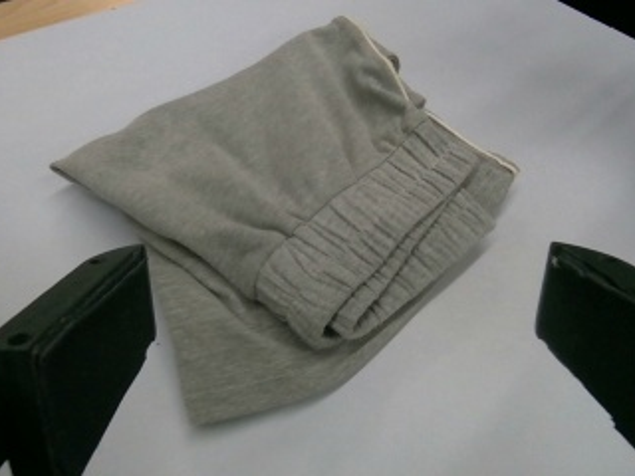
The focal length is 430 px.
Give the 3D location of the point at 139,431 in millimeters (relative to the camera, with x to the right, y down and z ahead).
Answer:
(-78, 85, 184)

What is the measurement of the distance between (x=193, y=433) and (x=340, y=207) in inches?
5.05

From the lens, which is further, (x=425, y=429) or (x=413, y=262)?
(x=413, y=262)

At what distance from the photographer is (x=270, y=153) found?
25.8 cm

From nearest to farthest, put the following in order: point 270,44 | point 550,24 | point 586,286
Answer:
point 586,286, point 270,44, point 550,24

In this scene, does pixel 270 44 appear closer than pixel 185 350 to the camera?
No

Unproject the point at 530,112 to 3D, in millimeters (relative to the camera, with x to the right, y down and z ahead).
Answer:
(169, -100, 347)

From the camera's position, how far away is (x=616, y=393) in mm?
74

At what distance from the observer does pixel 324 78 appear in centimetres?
29.2

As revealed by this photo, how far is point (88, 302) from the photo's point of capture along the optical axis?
0.067 m

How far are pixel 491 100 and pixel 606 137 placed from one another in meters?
0.090

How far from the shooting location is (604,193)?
0.303 metres

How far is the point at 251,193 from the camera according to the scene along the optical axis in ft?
0.752

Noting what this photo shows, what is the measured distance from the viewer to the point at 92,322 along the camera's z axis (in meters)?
0.067

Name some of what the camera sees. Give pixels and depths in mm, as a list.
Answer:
- garment (306, 217): 222 mm

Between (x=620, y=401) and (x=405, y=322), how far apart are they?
6.12 inches

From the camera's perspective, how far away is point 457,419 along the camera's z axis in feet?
0.671

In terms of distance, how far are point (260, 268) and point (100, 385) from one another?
0.443ft
